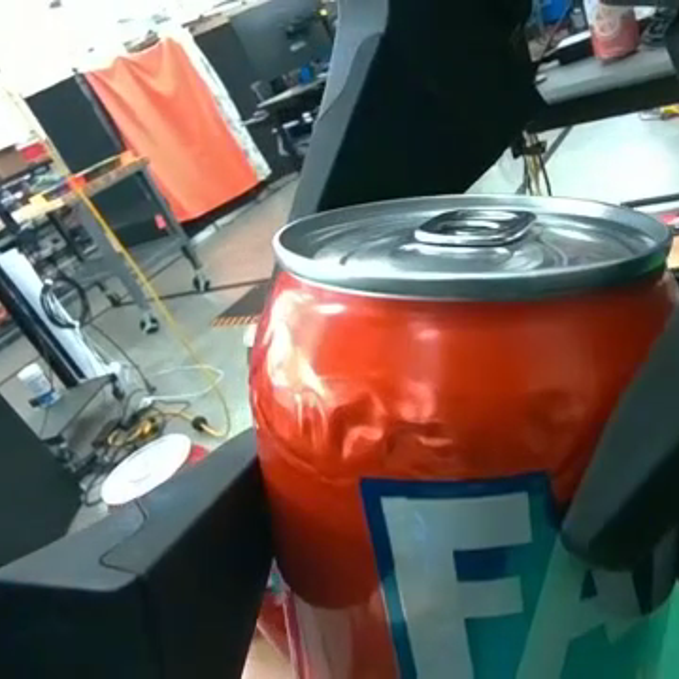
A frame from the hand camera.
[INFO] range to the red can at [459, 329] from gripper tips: 4.6 centimetres
